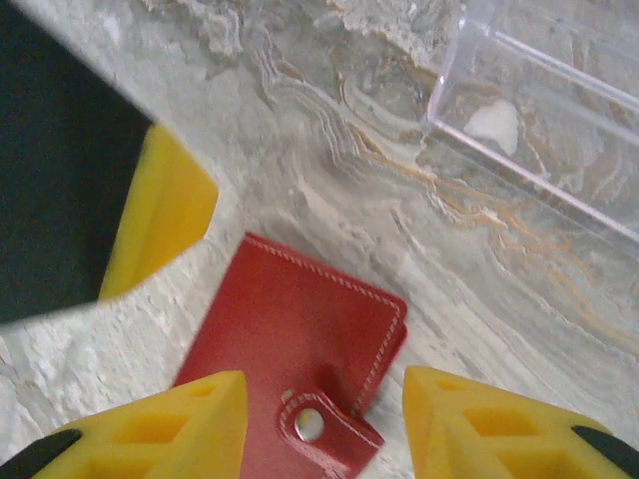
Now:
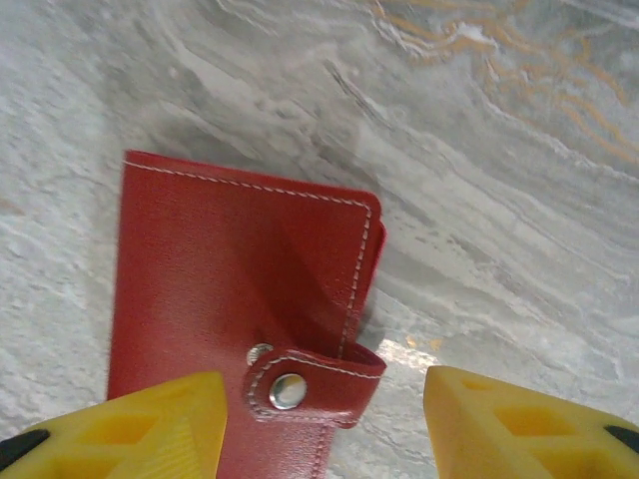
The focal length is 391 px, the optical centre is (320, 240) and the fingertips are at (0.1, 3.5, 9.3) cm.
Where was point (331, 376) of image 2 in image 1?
[342, 428]
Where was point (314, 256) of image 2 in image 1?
[350, 334]
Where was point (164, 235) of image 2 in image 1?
[251, 292]
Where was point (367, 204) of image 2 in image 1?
[398, 305]
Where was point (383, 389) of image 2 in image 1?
[377, 469]
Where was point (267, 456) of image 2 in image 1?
out of view
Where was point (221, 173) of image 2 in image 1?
[305, 259]
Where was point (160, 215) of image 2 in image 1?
[253, 278]
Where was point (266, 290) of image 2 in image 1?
[311, 349]
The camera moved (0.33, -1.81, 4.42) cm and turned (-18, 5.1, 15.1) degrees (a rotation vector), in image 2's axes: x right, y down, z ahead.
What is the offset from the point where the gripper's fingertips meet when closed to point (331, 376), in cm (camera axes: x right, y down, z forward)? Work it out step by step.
Match in image 1: (342, 428)
Lens distortion: small
With the camera's turn undone = (342, 428) rotated by (18, -5.1, -15.1) degrees = (335, 287)
Disparity in y = 287 - 376 = -89 px
Pixels from centre = 287 - 240 = 47 px
Depth = (focal length * move down - pixels from centre * move ahead) / disparity = (391 * (-1.81) - 47 * 4.42) / (-89) = (-707.71 - 207.74) / (-89) = -915.45 / (-89) = 10.3 cm
Right of the camera = (x - centre x) * depth / focal length = (331 - 320) * 10.3 / 391 = 0.3 cm
Down from the camera = (y - centre y) * depth / focal length = (376 - 240) * 10.3 / 391 = 3.6 cm
Offset = (right, down, depth) - fingertips = (0.3, 3.6, 10.3) - (0.1, 3.5, 9.3) = (0.2, 0.1, 1.0) cm
Between the fingers? maybe
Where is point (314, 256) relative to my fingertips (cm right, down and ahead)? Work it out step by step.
Match in image 1: (350, 334)
Lens distortion: small
With the camera's turn undone = (350, 334) rotated by (18, -5.1, -15.1) degrees = (322, 204)
Disparity in y = 204 - 256 = -52 px
Pixels from centre = 204 - 240 = -36 px
Depth = (focal length * move down - pixels from centre * move ahead) / disparity = (391 * (-1.81) - (-36) * 4.42) / (-52) = (-707.71 - (-159.12)) / (-52) = -548.59 / (-52) = 10.5 cm
Right of the camera = (x - centre x) * depth / focal length = (314 - 320) * 10.5 / 391 = -0.2 cm
Down from the camera = (y - centre y) * depth / focal length = (256 - 240) * 10.5 / 391 = 0.4 cm
Offset = (right, down, depth) - fingertips = (-0.2, 0.4, 10.5) - (0.1, 3.5, 9.3) = (-0.3, -3.1, 1.2) cm
Between the fingers? no
